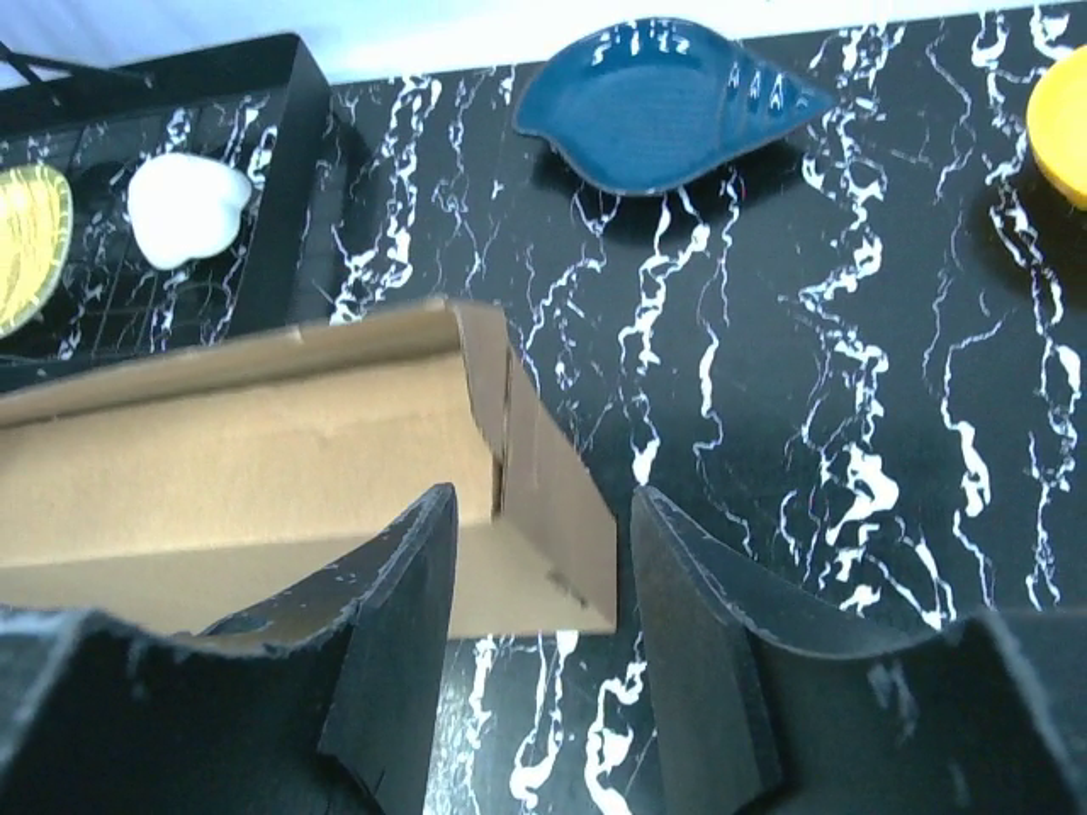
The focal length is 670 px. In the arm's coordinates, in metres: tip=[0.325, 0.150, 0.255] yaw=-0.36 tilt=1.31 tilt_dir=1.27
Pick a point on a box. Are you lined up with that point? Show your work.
Box: pixel (179, 484)
Going straight down, the gripper lands at: (650, 630)
Offset right in the image ≈ -0.140 m
Offset up in the image ≈ 0.031 m
Image right, in the arm's axes = (cos(yaw), sin(yaw)) = (cos(-0.36), sin(-0.36)) = (0.936, -0.352)
Image up, in the arm's axes = (-sin(yaw), cos(yaw)) = (0.352, 0.936)
Move = offset right × image right + offset up × image up = -0.140 × (0.936, -0.352) + 0.031 × (0.352, 0.936) = (-0.120, 0.078) m
Target = tip + move = (0.325, 0.150) + (-0.120, 0.078) = (0.205, 0.228) m
Distance to move = √((-0.120)² + 0.078²) = 0.143 m
Lined up (within 0.02 m)? 0.143 ≥ 0.02, so no
